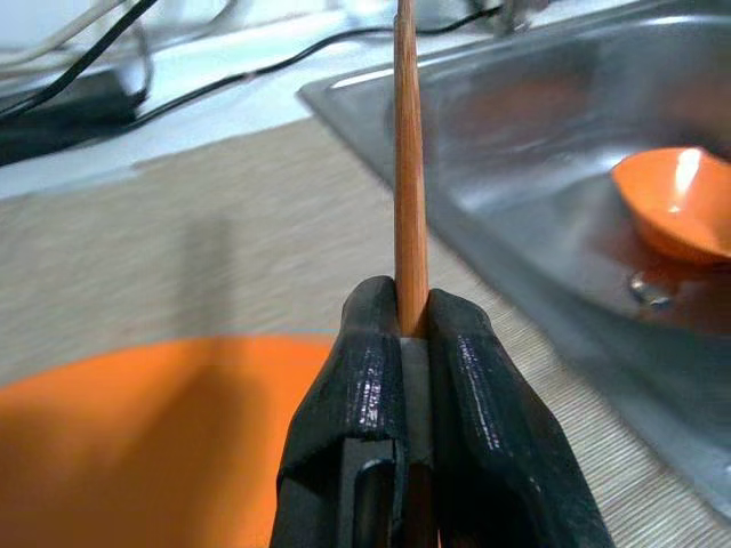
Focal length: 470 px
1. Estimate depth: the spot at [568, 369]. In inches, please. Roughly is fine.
8 inches
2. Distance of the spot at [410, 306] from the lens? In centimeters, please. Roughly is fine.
9 centimeters
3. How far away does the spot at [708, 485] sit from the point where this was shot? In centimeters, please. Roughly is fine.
16 centimeters
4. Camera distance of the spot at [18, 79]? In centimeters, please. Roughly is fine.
36 centimeters
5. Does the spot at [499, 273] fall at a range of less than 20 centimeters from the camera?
no
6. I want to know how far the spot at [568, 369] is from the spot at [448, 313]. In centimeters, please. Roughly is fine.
14 centimeters
